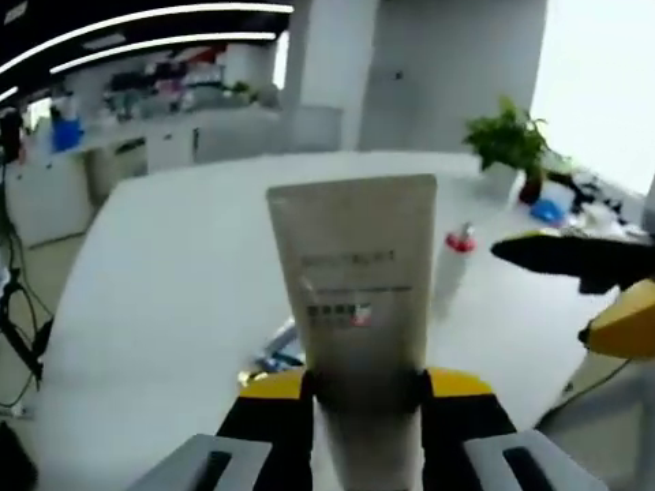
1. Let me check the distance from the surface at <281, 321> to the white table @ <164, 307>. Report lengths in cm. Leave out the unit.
19.3
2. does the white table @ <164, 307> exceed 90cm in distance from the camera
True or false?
False
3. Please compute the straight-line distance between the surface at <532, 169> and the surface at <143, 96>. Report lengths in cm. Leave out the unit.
515.3
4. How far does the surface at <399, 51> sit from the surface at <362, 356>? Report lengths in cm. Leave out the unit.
345.3
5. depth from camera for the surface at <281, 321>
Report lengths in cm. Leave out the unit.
40.0
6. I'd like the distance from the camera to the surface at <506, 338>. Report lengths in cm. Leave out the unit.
36.9
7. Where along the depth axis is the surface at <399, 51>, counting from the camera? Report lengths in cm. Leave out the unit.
263.7
